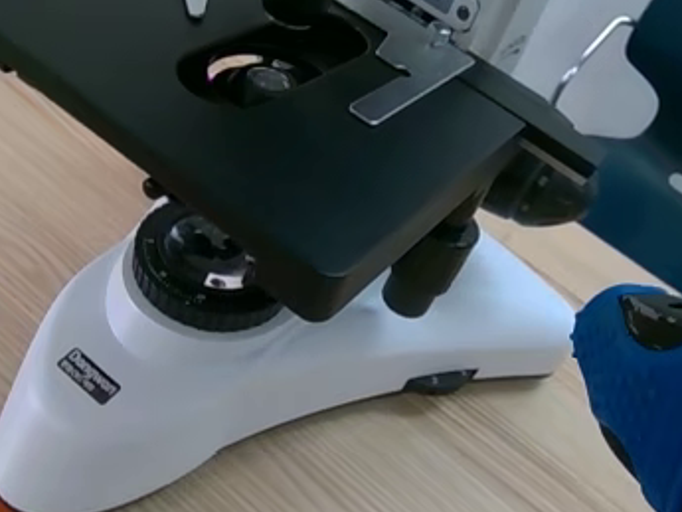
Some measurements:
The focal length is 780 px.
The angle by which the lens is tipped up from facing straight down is 48°.
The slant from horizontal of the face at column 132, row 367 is 25°.
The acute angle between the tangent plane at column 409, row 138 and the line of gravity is 90°.
